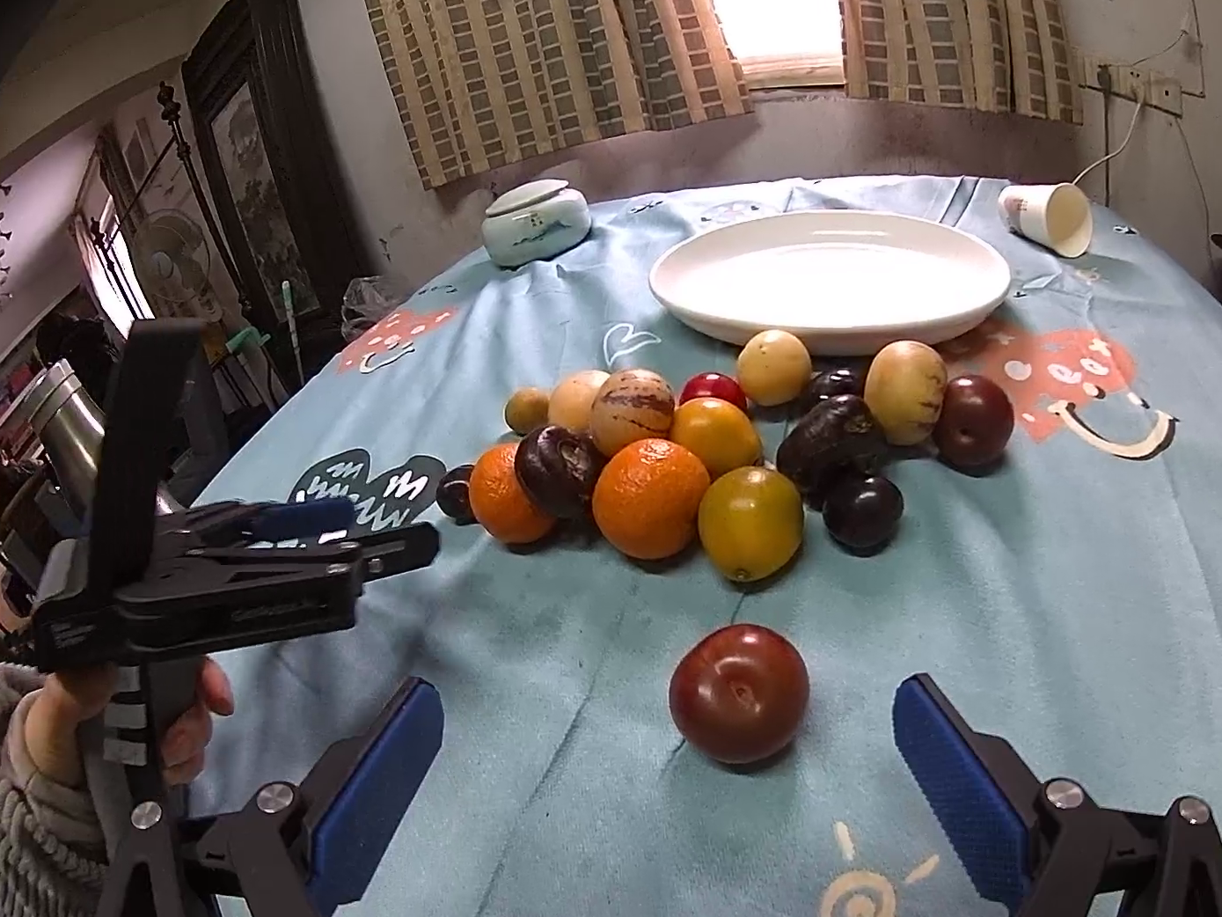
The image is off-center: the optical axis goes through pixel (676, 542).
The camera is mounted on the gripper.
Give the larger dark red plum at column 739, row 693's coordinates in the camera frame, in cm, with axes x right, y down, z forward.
(1.8, 4.3, 13.6)
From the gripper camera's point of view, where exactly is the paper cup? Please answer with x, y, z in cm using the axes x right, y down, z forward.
(33.9, -27.7, 33.2)
